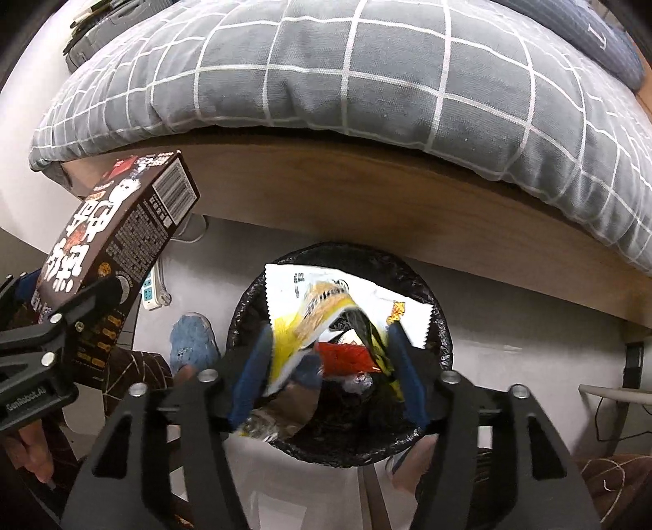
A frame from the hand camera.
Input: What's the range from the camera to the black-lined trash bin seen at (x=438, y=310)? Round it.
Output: 0.28 m
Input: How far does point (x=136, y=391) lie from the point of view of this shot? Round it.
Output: 0.06 m
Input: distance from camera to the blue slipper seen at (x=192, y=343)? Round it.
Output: 0.49 m
